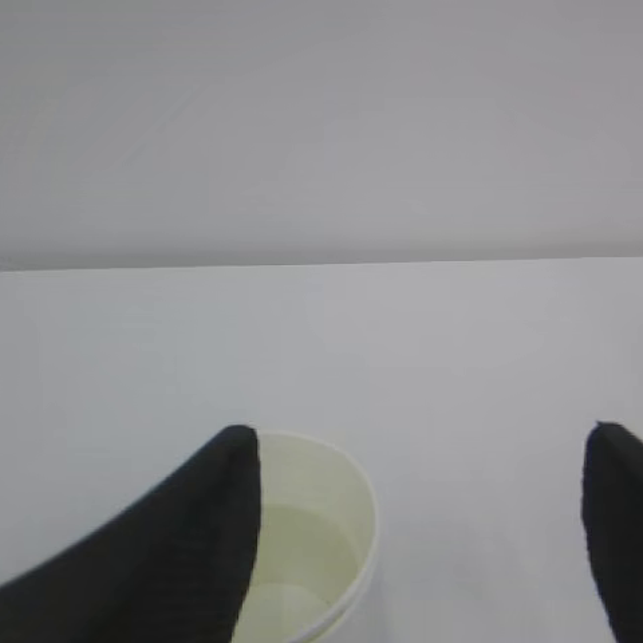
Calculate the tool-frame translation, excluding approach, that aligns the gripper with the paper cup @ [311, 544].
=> left 3.6 centimetres and down 8.3 centimetres
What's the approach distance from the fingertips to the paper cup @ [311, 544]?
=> 7.6 centimetres
